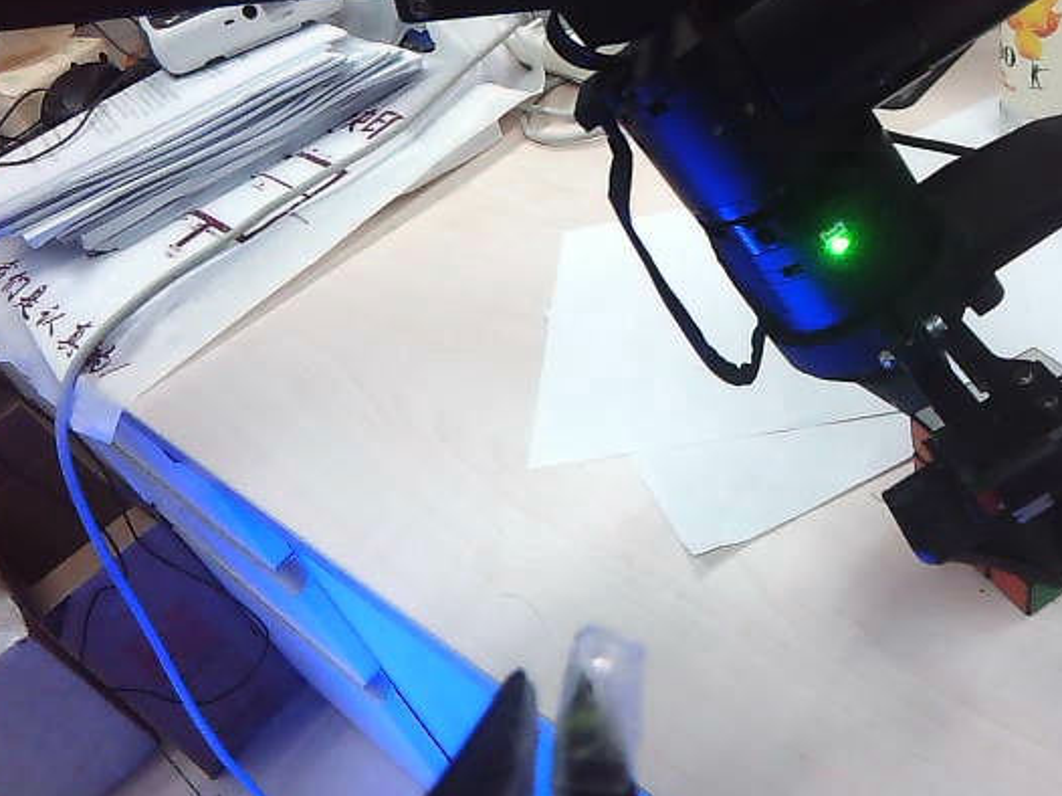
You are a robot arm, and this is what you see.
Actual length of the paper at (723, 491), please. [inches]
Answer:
3.8 inches.
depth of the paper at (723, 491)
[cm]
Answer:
40.4 centimetres.
